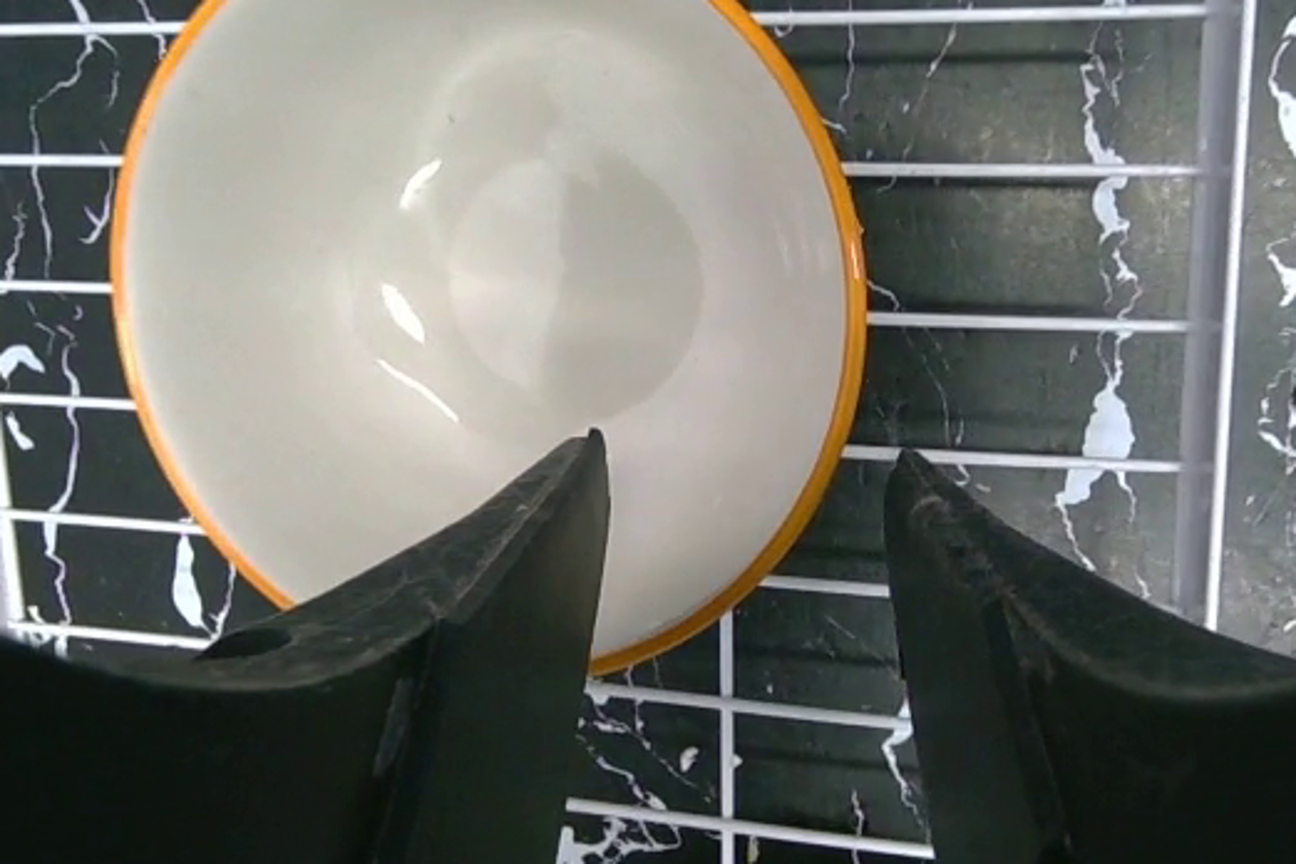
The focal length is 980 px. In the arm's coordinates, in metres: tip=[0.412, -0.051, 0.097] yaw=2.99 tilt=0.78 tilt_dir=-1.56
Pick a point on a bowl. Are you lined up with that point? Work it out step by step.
Bowl: at (477, 189)
Going straight down, the gripper lands at: (742, 467)
Error right in the picture ≈ -0.053 m
Error up in the picture ≈ 0.043 m
Picture right, in the arm's axes = (cos(yaw), sin(yaw)) = (cos(2.99), sin(2.99)) = (-0.989, 0.151)
Picture up, in the arm's axes = (-sin(yaw), cos(yaw)) = (-0.151, -0.989)
Move = error right · picture right + error up · picture up = -0.053 · (-0.989, 0.151) + 0.043 · (-0.151, -0.989) = (0.046, -0.051) m
New position = tip + move = (0.412, -0.051) + (0.046, -0.051) = (0.458, -0.102) m
Length of the move = √(0.046² + (-0.051)²) = 0.069 m
Lined up (within 0.02 m)? 0.069 ≥ 0.02, so no
